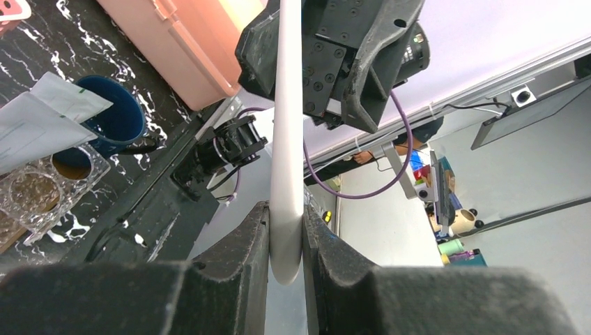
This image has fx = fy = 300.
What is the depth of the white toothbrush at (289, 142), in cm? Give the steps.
Real span ≈ 1.3 cm
Edges: (272, 142), (302, 142)
Span in the image = 302 − 272 = 30 px
Depth = focal length × real span ÷ span in the image = 300 × 1.3 ÷ 30 = 13.0 cm
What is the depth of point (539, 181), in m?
2.67
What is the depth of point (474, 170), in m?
3.04
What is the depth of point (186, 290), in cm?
3.3
